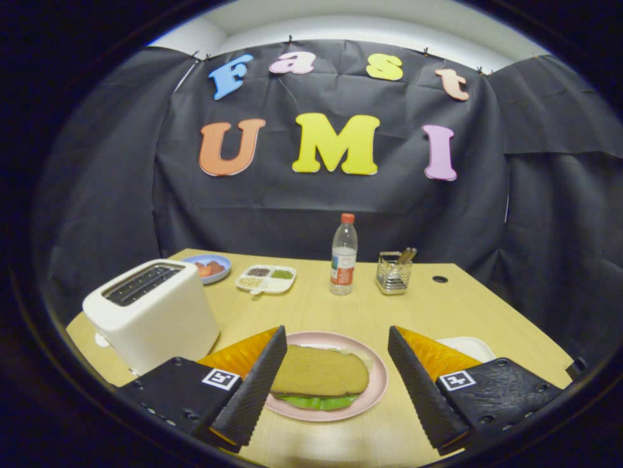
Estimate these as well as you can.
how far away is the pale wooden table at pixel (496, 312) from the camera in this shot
35.3 centimeters from the camera.
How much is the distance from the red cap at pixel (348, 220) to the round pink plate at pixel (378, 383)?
Just about 40.4 centimeters.
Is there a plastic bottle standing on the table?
Yes, there is.
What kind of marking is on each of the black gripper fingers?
Each finger has a square black-and-white marker on it.
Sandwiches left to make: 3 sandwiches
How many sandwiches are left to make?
3 sandwiches
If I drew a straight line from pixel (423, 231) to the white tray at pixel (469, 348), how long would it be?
70.4 centimeters or so.
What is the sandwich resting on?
The sandwich is on a round pink plate.
